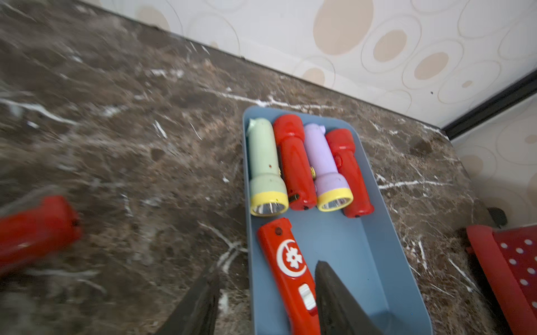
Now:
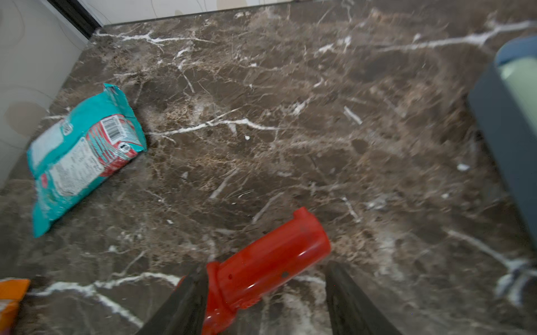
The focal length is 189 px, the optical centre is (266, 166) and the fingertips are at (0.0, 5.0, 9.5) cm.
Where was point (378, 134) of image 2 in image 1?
[176, 148]
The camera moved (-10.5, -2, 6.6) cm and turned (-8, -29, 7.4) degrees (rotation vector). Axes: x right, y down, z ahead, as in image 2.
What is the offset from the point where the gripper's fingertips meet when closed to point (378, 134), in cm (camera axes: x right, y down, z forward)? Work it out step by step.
Match in image 1: (176, 148)
Lens distortion: small
Corrected for the turn = (176, 148) rotated by (8, 29, -7.4) degrees = (274, 128)
Disparity in x = 274 - 378 = -104 px
Pixels from centre = 274 - 266 = 8 px
Depth = (focal length · move right - pixels from centre · move ahead) / disparity = (189 · (-10.5) - 8 · 6.6) / (-104) = (-1984.5 - 52.8) / (-104) = -2037.3 / (-104) = 19.6 cm
Right of the camera ≈ 11.8 cm
Down from the camera ≈ -3.1 cm
Offset = (right, down, depth) - fingertips = (11.8, -3.1, 19.6) - (0.0, 5.0, 9.5) = (11.8, -8.1, 10.1) cm
Between the fingers? no
